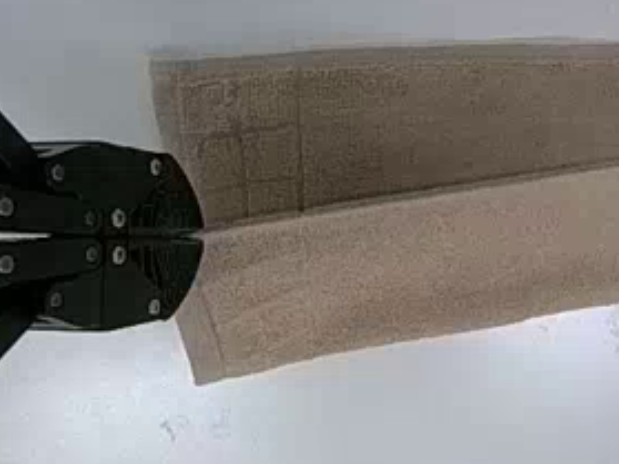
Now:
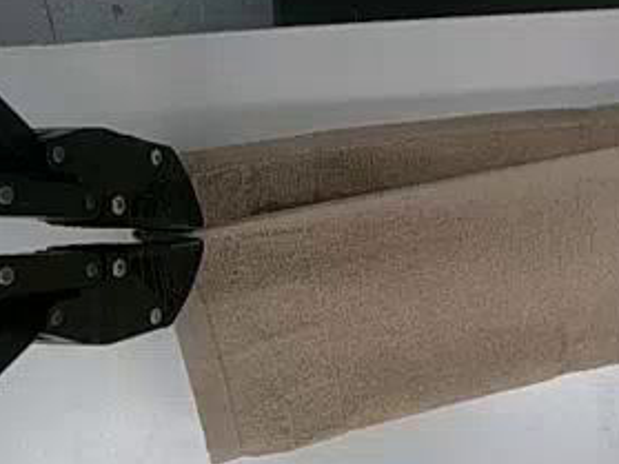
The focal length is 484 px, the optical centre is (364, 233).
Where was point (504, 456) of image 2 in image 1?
[516, 355]
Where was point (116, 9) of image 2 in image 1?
out of view
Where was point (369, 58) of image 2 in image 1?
out of view
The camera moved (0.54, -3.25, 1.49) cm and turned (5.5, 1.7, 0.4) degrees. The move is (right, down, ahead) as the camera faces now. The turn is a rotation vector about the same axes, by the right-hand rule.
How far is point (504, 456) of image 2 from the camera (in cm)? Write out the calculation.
In image 1: (516, 355)
Lens distortion: small
With the camera's turn undone = (516, 355) rotated by (-5.5, -1.7, -0.4) degrees = (506, 403)
Shift in y = 403 - 456 = -53 px
Pixels from centre = 403 - 233 = 170 px
Depth = (focal length * move down - pixels from centre * move ahead) / shift = (484 * (-3.25) - 170 * 1.49) / (-53) = (-1573 - 253.3) / (-53) = -1826.3 / (-53) = 34.5 cm
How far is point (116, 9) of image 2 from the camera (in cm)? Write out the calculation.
In image 1: out of view, so can't triangulate
Depth: about 89.8 cm
